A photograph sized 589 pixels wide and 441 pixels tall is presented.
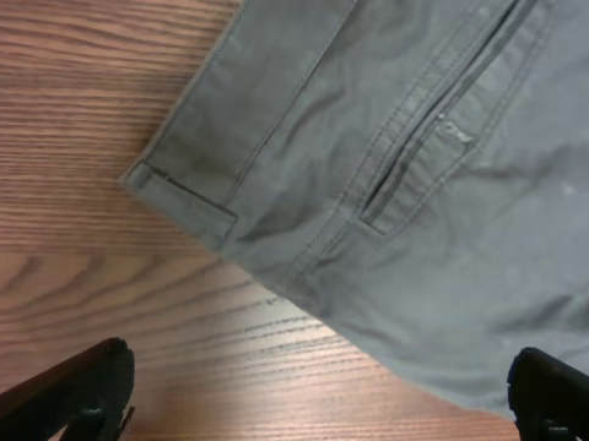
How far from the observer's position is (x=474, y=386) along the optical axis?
24.2cm

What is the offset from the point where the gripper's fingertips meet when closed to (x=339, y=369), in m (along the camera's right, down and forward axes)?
(0.022, 0.058, 0.150)

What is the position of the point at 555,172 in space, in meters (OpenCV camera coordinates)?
(0.140, -0.026, 0.203)

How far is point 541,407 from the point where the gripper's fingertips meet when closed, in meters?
0.05

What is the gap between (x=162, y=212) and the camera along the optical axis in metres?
0.21

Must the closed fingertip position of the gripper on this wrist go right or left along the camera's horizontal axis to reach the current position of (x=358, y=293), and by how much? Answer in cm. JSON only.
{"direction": "right", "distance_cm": 3.0}

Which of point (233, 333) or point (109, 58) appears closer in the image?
point (109, 58)

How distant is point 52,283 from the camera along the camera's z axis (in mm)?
218

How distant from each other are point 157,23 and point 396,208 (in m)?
0.14

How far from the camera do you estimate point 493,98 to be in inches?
7.48

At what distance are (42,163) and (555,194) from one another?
0.861ft

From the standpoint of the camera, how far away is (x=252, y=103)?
0.620 ft

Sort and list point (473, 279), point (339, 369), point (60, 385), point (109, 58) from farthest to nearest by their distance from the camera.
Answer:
point (339, 369)
point (473, 279)
point (109, 58)
point (60, 385)

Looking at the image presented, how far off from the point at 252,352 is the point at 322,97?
15.0cm

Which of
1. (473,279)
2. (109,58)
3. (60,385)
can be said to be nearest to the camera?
(60,385)

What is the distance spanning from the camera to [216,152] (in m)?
0.20

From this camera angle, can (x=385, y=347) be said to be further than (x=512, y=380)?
Yes

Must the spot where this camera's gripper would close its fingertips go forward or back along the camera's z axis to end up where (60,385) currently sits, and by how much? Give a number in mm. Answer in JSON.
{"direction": "back", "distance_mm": 21}

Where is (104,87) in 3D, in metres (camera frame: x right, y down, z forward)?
(-0.085, -0.060, 0.186)

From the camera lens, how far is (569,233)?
0.21 metres

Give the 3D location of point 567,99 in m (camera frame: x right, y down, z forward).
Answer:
(0.139, -0.061, 0.191)

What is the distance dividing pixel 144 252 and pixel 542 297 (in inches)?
9.07

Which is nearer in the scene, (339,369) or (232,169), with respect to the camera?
(232,169)

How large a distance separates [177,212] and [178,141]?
36 mm

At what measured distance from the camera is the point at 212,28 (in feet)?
0.58

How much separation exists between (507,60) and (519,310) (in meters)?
0.14

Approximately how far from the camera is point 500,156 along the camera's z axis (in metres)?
0.20
